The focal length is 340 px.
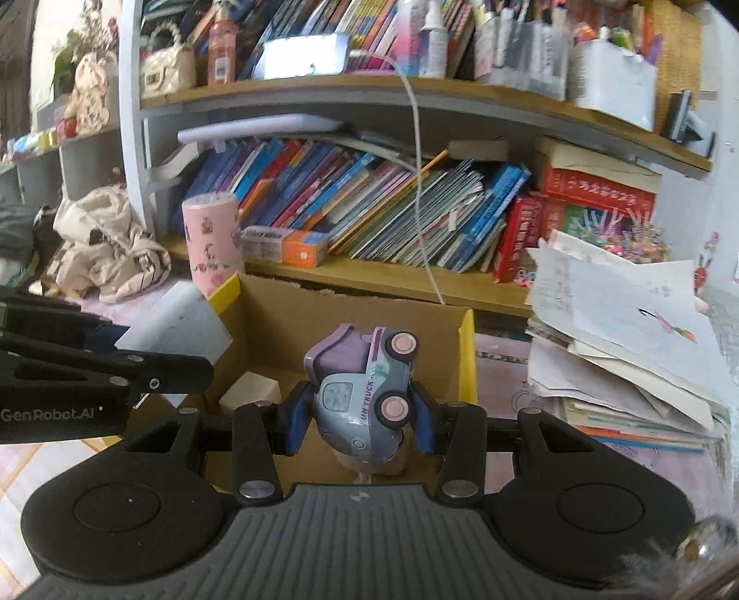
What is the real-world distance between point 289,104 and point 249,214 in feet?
0.702

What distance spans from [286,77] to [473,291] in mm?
407

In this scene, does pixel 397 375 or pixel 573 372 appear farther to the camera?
pixel 573 372

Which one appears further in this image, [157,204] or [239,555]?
[157,204]

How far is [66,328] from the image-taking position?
5.04 inches

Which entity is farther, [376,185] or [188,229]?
[376,185]

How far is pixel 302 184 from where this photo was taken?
1.728 ft

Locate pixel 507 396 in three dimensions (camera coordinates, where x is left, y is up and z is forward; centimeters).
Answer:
(-17.7, -10.4, 36.7)

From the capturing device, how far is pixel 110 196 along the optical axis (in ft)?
1.731

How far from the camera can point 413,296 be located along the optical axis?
497 millimetres

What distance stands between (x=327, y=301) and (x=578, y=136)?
1.454ft

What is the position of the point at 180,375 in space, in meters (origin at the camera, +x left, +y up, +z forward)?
(0.077, -0.030, 0.135)

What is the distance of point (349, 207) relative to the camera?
1.735 ft

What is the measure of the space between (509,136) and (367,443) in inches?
22.22

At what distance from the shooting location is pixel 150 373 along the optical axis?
4.63 inches

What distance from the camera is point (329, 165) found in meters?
0.500

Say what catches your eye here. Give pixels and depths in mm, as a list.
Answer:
- small white block [252,390]: 323 mm
- charger [180,323]: 149 mm

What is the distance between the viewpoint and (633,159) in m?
0.371
